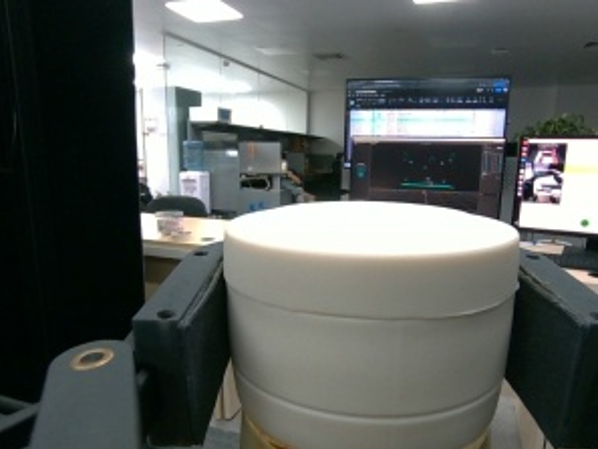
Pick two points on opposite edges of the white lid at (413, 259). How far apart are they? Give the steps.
Actual size ≈ 5.2 cm
Edges: (224, 259), (518, 259)
Size in pixels = 518 - 224 = 294 px
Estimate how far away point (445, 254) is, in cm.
6.7
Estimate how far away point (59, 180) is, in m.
1.19
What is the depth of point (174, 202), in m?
2.60
